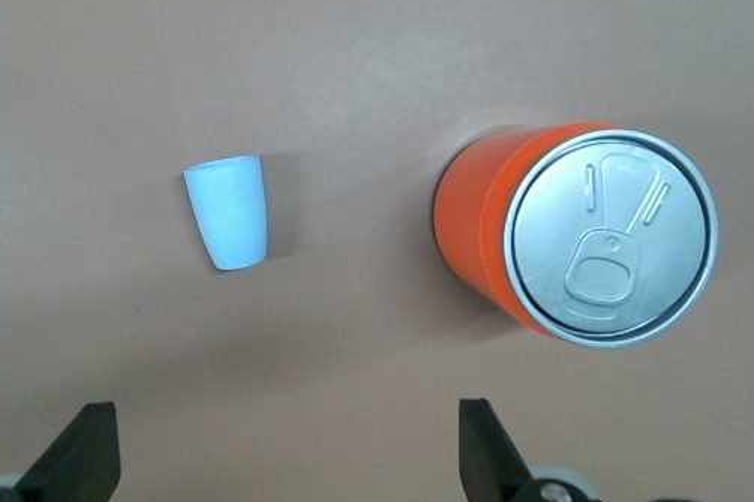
1. Robot, how far forward along the tool axis is the cup @ <225, 188> from your fingertips in cm?
40 centimetres
2. Lateral shift needed to align the end effector with the cup @ <225, 188> in cm?
left by 8 centimetres
3. The can is the target. How far do I shift sideways and vertically to align in cm?
right by 20 centimetres, then up by 1 centimetre
4. up or down in the cam view to aim at the cup @ <225, 188>
up
5. If we only count the gripper's forward direction, how far is the can from the fingertips in cm?
27 centimetres
